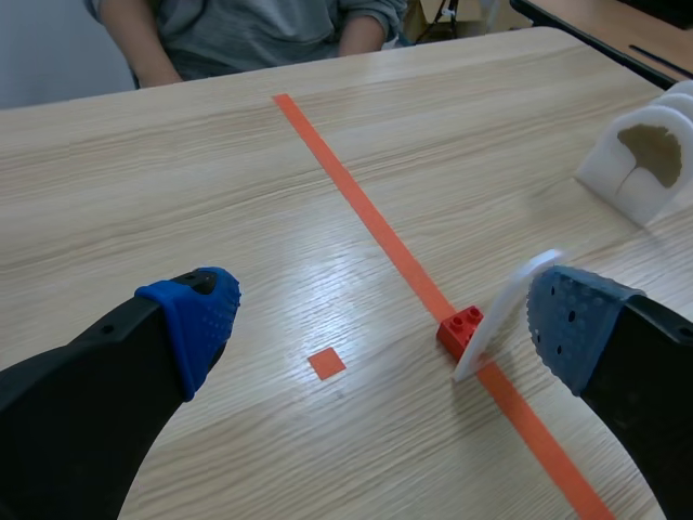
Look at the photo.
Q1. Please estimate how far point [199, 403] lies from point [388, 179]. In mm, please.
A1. approx. 270 millimeters

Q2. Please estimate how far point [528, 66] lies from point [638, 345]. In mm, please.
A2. approx. 650 millimeters

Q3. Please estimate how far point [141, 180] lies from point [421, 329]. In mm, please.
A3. approx. 284 millimeters

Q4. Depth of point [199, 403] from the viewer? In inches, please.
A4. approx. 10.6 inches

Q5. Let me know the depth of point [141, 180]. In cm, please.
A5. approx. 38.8 centimeters

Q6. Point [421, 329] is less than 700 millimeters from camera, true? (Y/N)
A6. Y

